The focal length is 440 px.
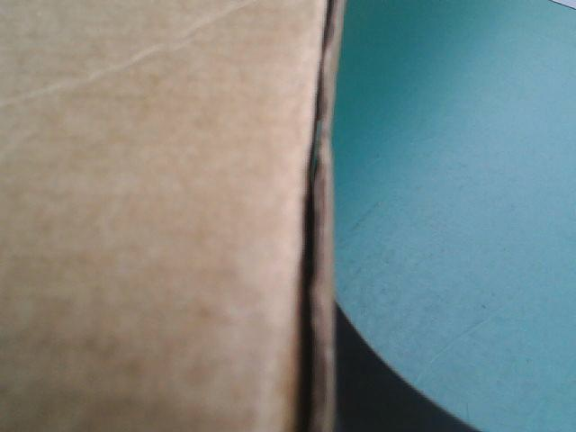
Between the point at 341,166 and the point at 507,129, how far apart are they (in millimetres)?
123

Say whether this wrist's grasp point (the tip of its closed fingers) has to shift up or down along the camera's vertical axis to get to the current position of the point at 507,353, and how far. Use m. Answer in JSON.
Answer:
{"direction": "down", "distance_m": 0.048}

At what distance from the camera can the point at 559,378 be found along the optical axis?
0.724 ft

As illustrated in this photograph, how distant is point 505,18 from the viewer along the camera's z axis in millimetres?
386

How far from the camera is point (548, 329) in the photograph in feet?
0.769

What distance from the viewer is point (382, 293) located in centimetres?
24.4

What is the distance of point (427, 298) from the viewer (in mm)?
243

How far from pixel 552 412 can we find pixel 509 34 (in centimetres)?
29.2

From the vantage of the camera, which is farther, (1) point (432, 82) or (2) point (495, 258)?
(1) point (432, 82)

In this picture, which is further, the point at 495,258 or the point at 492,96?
the point at 492,96

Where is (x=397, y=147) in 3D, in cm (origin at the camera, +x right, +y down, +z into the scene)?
(7.5, -3.3, 30.3)

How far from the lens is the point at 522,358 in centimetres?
22.6

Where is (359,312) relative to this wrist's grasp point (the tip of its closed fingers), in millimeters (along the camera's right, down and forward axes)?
(37, 31, 115)

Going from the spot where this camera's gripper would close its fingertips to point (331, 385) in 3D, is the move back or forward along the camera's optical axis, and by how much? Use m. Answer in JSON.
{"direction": "back", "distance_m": 0.050}

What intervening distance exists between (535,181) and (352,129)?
0.401 feet

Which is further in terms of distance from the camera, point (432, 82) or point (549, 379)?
point (432, 82)

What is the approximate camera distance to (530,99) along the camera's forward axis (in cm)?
33.0

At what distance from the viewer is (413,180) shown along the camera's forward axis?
0.943 feet

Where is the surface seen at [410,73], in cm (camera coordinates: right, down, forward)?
(9.5, -9.4, 34.5)

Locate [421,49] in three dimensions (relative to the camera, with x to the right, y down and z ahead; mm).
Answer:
(108, -117, 361)

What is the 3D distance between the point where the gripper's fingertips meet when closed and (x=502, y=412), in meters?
0.152

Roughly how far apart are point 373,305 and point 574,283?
0.374 ft

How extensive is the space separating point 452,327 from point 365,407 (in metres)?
0.185

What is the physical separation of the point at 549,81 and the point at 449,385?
249 millimetres

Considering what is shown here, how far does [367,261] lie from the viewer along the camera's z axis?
254 millimetres
